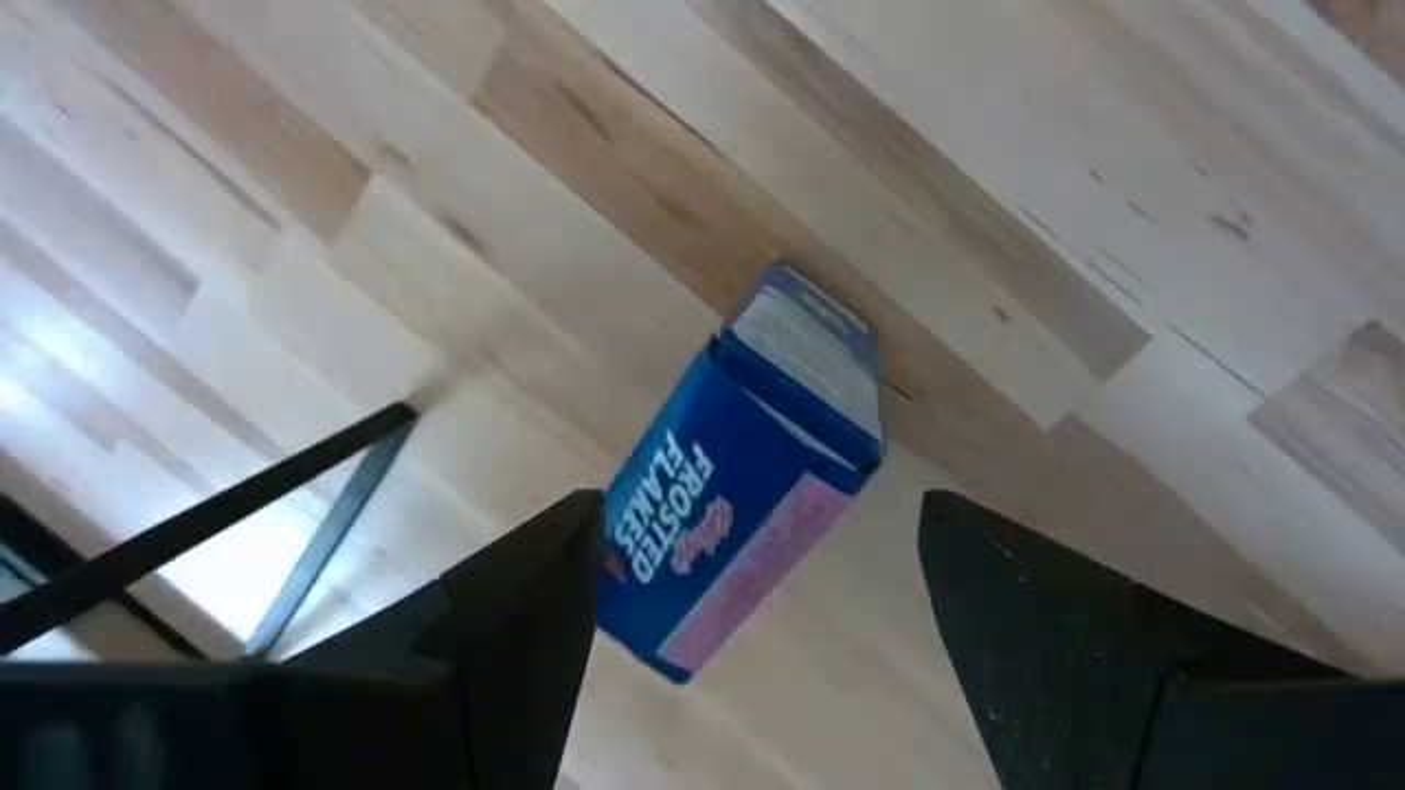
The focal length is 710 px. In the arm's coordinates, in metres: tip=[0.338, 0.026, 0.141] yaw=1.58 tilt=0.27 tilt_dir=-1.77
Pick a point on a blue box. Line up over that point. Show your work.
Blue box: pixel (754, 461)
Spot straight below the gripper: (796, 467)
Gap right in the image ~ -0.008 m
Gap up in the image ~ 0.000 m
Image right, in the arm's axes = (cos(yaw), sin(yaw)) = (cos(1.58), sin(1.58)) = (-0.009, 1.000)
Image up, in the arm's axes = (-sin(yaw), cos(yaw)) = (-1.000, -0.009)
Move = gap right * image right + gap up * image up = -0.008 * (-0.009, 1.000) + 0.000 * (-1.000, -0.009) = (0.000, -0.008) m
New position = tip + move = (0.338, 0.026) + (0.000, -0.008) = (0.338, 0.018) m
Distance to move = sqrt(0.000**2 + (-0.008)**2) = 0.008 m
Lined up before moving (within 0.02 m)? 0.008 < 0.02, so yes
